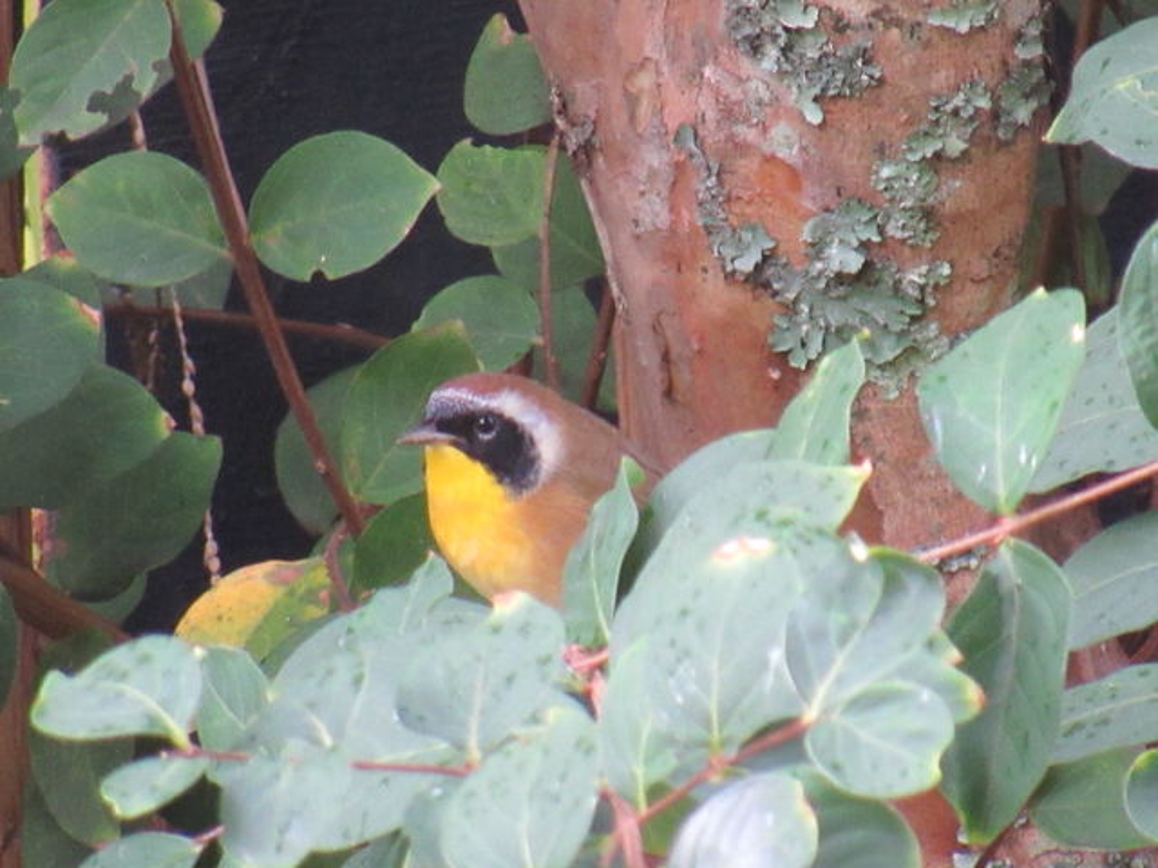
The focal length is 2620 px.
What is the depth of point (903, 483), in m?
0.453
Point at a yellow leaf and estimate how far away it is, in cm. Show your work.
Pixel: (259, 604)
Endpoints: (178, 635), (328, 581)
Apparent size = sqrt((328 - 178)^2 + (635 - 581)^2) = 159 px
True size: about 3.0 cm
Depth = focal length * true size / apparent size = 2620 * 3.0 / 159 = 49.4 cm
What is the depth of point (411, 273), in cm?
69.1
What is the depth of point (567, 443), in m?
0.561
